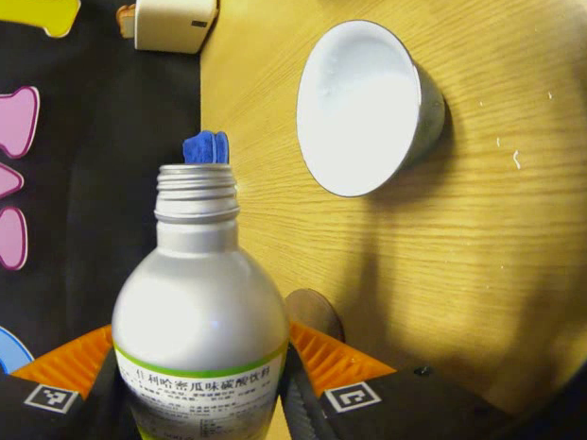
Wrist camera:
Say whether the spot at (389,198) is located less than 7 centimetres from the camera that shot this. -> No
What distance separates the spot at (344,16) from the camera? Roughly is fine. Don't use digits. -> Seventeen centimetres
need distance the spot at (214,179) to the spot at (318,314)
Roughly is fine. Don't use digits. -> Fifteen centimetres
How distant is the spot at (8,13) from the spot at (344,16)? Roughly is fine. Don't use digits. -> Sixty-four centimetres
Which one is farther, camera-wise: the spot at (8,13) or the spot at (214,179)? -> The spot at (8,13)
